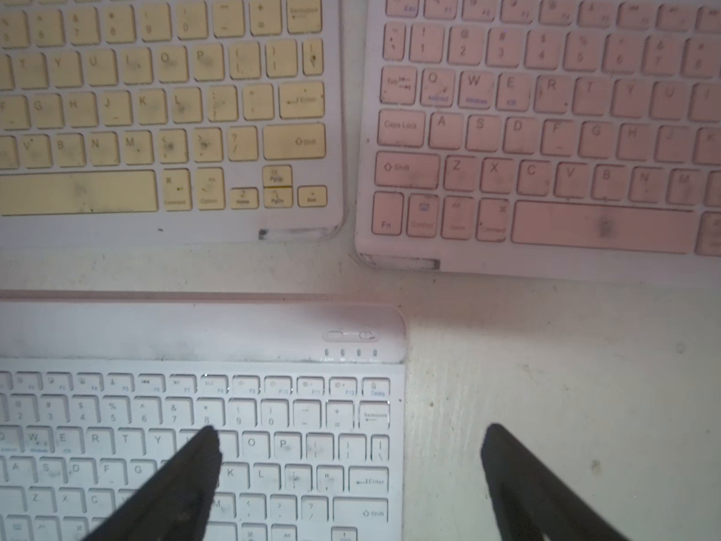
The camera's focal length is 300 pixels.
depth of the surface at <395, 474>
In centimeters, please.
16.8 centimeters.

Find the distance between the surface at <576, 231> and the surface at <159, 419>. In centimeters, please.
23.4 centimeters.

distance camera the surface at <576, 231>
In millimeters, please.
149 millimeters.

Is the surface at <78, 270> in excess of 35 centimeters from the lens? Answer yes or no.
No.

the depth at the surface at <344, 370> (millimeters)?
161 millimeters.

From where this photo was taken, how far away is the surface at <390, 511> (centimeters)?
17.0 centimeters.

